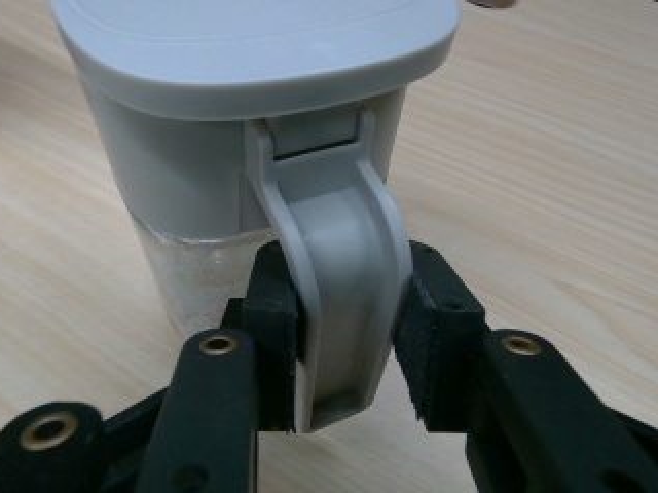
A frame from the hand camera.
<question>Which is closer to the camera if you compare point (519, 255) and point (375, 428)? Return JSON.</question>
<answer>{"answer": "point (375, 428)"}</answer>
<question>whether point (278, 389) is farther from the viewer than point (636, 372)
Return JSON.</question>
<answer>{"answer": false}</answer>
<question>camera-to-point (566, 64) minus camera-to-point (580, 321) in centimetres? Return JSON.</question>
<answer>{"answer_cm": 12.2}</answer>
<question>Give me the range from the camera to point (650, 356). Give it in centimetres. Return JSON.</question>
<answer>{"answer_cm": 17.9}</answer>
